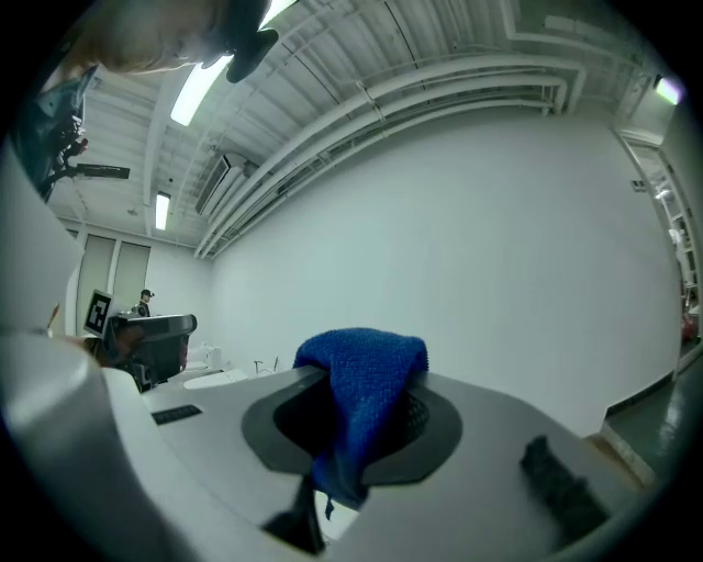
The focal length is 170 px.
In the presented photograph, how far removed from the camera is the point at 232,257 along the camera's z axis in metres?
2.426

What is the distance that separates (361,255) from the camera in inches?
45.75

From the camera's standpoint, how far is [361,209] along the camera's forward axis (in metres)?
1.211

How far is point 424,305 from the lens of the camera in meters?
0.903

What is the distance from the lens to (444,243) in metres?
0.889

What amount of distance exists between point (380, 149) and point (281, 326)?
1871 mm

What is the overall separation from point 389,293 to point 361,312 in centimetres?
23.0

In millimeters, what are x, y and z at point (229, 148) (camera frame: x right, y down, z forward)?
(-1332, -1404, 1202)

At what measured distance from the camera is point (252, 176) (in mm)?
1320

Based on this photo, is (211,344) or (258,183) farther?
(211,344)

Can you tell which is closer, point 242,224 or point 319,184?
point 319,184

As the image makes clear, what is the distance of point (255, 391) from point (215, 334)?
3.806 meters

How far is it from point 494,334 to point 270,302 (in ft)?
6.238

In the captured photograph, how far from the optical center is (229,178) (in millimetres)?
1368

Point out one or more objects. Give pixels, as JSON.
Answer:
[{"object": "blue cloth", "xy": [364, 380]}]

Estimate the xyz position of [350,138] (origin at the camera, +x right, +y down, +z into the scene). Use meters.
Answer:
(-0.037, -1.241, 1.171)

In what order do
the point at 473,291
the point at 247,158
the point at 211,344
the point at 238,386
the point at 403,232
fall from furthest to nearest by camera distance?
1. the point at 211,344
2. the point at 247,158
3. the point at 403,232
4. the point at 473,291
5. the point at 238,386

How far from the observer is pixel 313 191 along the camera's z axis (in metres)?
1.541
